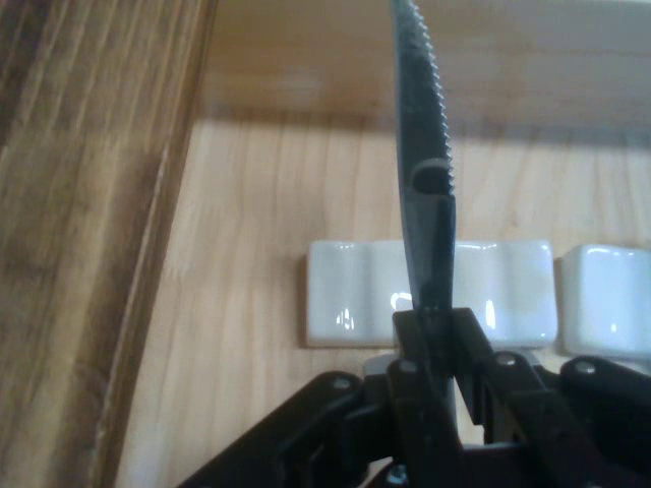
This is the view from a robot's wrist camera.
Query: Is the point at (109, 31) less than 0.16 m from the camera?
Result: No.
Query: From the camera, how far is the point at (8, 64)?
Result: 19.7 cm.
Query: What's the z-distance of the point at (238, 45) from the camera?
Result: 26.7 cm.
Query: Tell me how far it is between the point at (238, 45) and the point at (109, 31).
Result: 7.4 cm.
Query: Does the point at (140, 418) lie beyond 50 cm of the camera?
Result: No.
